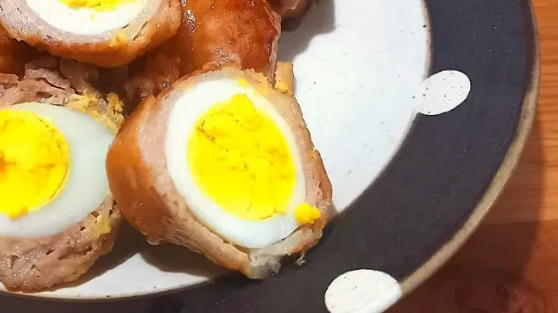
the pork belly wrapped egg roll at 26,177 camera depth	0.28 meters
